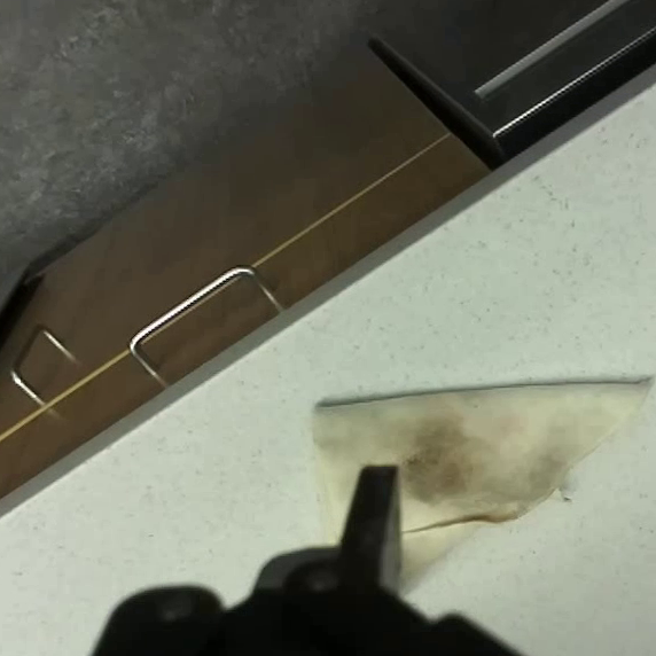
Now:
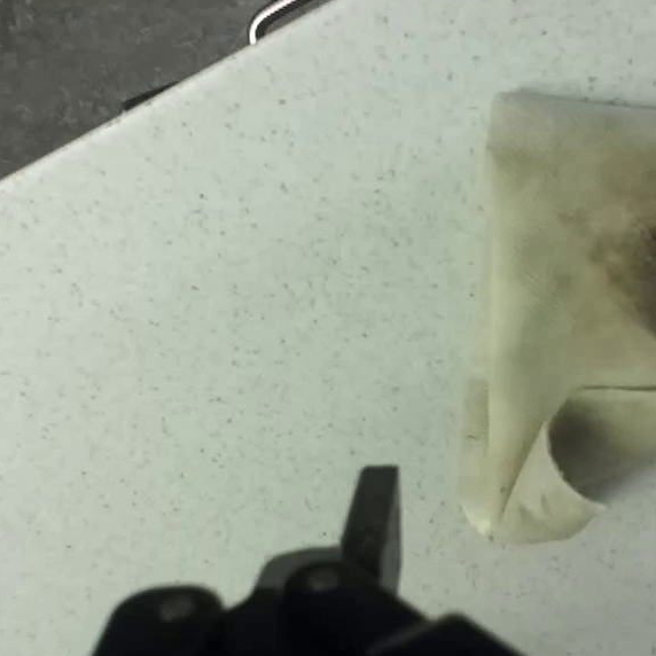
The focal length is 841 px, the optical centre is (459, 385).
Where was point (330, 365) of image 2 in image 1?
[243, 555]
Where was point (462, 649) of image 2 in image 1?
on the gripper
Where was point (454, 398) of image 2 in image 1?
hidden
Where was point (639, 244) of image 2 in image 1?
[404, 467]
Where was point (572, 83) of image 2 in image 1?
[350, 390]
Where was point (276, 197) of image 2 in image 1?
[194, 477]
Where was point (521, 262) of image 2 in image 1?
[345, 486]
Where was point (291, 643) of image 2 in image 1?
on the gripper
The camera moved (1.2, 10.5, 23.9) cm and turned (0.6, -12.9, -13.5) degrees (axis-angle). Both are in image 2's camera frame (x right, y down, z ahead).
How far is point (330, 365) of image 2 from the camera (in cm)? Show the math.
Same point in image 1: (243, 555)
Lens distortion: small
Corrected for the turn = (243, 555) rotated by (-0.6, 12.9, 13.5) degrees = (402, 526)
Disparity in y = 526 − 365 = 161 px
Pixels from centre = 526 − 385 = 141 px
Depth = (focal length × move down − pixels from centre × move ahead) ÷ disparity = (841 × 10.5 − 141 × 23.9) ÷ 161 = (8830.5 − 3369.9) ÷ 161 = 5460.6 ÷ 161 = 33.9 cm
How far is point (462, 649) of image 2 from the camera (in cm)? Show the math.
Same point in image 1: it moves with the camera, so can't triangulate
Depth ≈ 9.4 cm
